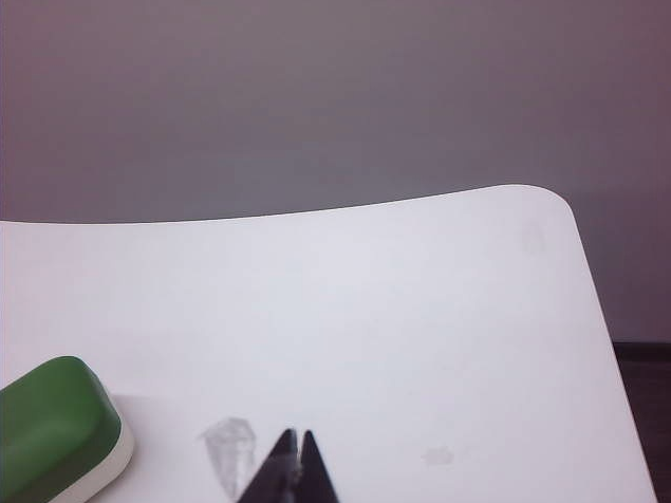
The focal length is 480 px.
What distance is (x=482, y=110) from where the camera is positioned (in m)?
0.726

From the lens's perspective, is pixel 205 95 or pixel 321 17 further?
pixel 205 95

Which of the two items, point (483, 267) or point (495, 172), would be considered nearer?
point (483, 267)

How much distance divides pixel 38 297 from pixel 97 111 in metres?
0.516

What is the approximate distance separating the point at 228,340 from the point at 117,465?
0.116 meters

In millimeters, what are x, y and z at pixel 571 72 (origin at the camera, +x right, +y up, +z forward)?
(328, 249, 666)

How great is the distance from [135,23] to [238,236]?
0.474m

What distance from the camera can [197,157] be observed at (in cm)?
89.7

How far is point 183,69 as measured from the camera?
78.0 cm

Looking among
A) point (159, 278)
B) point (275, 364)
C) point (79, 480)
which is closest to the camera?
point (79, 480)

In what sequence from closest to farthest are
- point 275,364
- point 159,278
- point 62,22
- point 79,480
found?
point 79,480 < point 275,364 < point 159,278 < point 62,22

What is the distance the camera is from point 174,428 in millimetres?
326

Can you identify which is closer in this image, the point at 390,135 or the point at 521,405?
the point at 521,405

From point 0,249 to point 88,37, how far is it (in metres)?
0.405

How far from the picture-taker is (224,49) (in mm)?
743

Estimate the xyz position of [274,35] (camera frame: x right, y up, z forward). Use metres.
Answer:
(-0.091, 0.320, 0.714)

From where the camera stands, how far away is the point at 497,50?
2.185 feet

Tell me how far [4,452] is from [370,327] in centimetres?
23.2

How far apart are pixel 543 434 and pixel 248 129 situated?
695mm

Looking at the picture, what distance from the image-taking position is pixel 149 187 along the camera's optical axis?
3.201ft

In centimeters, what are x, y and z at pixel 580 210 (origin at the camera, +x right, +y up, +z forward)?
(41.6, 6.9, 81.3)

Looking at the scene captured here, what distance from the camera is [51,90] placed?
0.861 m

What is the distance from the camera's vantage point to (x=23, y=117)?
91.5cm
